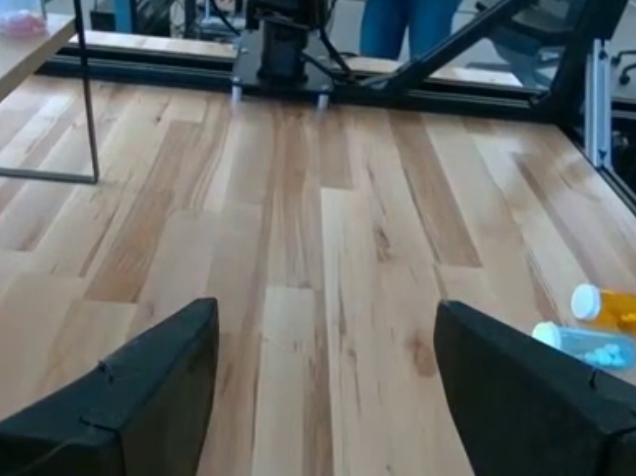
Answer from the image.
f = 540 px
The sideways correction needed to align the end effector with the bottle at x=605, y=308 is 21.9 cm right.
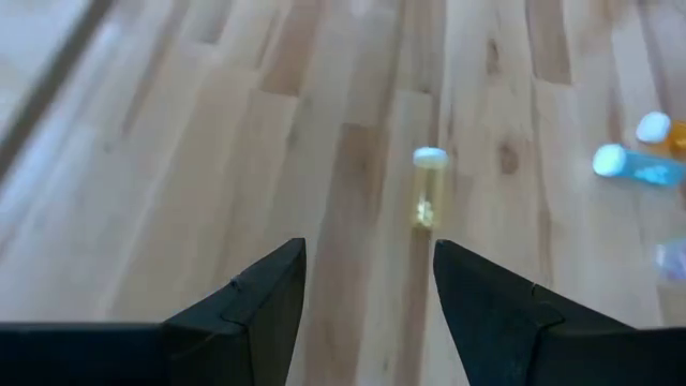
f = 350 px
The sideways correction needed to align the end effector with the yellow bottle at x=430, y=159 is 5.8 cm right.
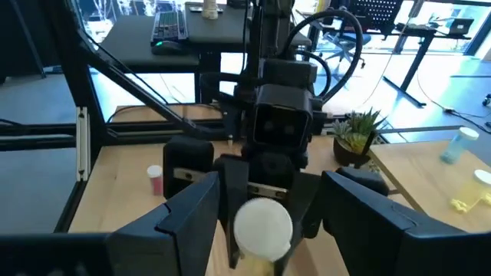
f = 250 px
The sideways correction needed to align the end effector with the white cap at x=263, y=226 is 0.5 cm left.
